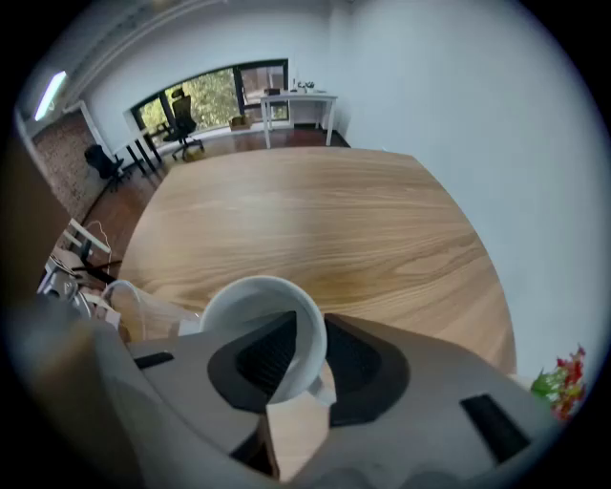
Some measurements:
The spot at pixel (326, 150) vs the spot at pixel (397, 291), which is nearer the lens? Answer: the spot at pixel (397, 291)
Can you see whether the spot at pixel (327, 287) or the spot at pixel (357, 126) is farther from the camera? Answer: the spot at pixel (357, 126)
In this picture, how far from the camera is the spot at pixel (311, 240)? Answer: around 0.195 m
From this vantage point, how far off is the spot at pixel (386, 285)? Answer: around 0.166 m
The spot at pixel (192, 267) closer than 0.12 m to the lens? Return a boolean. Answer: false
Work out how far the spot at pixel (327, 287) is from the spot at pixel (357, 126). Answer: around 2.166 m
